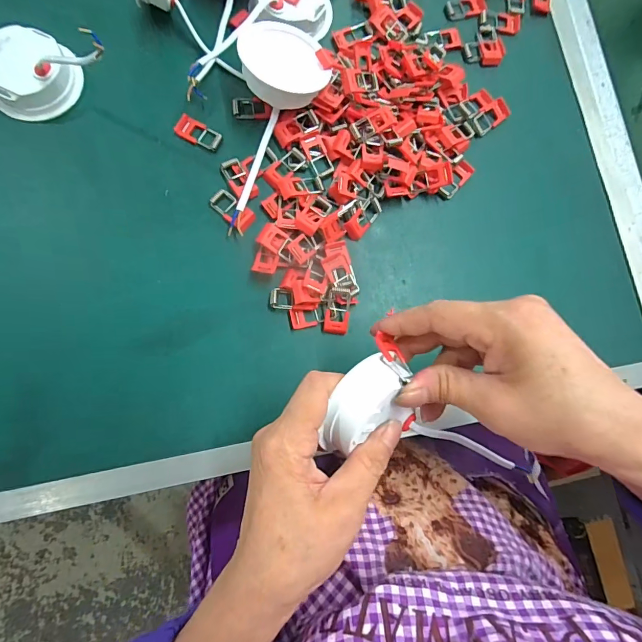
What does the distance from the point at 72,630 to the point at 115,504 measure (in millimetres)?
289

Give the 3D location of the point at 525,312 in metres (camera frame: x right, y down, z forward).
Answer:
(0.098, -0.004, 0.188)

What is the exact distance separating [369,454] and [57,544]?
110.0 centimetres

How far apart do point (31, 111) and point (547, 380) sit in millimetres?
402

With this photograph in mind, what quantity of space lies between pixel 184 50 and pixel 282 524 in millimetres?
370

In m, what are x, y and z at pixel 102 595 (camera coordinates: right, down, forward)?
(-0.522, 0.657, 0.939)

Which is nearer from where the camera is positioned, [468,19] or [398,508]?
[398,508]

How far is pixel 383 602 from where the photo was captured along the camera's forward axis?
0.665ft

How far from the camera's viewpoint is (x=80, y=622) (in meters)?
0.930

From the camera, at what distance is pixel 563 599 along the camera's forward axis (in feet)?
0.681

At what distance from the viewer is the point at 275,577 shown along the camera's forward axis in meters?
0.186

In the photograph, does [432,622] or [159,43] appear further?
[159,43]

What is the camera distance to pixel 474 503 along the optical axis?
1.040 ft

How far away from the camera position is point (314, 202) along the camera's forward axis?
0.316 meters

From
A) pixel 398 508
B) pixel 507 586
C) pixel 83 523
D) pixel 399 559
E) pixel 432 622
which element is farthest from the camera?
pixel 83 523

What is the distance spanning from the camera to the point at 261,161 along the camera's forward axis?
1.060ft

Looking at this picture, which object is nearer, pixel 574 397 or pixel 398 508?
pixel 574 397

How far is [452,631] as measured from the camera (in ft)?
0.642

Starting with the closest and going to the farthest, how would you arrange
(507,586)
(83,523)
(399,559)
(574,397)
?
(574,397) → (507,586) → (399,559) → (83,523)

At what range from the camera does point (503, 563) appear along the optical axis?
0.271 m

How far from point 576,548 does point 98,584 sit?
40.43 inches

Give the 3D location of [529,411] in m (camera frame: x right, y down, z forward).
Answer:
(0.099, 0.043, 0.186)

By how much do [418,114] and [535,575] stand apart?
1.199 feet
